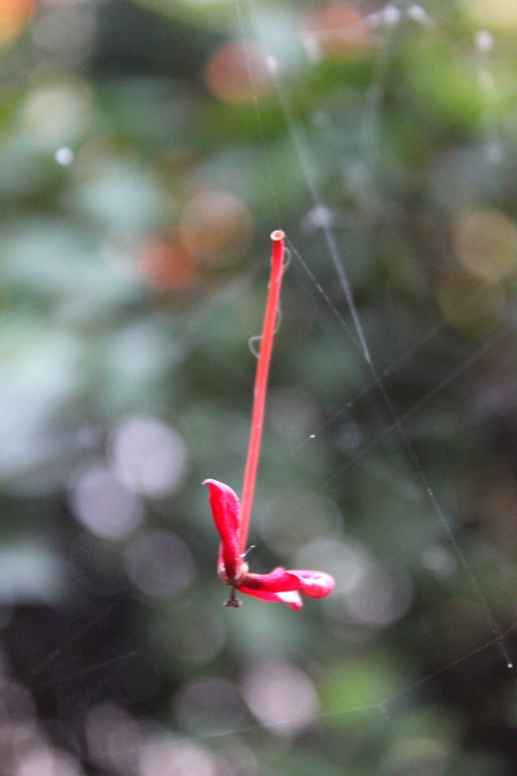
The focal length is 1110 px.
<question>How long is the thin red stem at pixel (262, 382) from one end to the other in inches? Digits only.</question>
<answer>1.2</answer>
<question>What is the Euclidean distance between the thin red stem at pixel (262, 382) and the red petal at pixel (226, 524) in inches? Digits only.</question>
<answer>0.6</answer>
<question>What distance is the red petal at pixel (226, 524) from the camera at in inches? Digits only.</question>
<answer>4.2</answer>
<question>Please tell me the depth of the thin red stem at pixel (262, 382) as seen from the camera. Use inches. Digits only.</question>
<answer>4.1</answer>
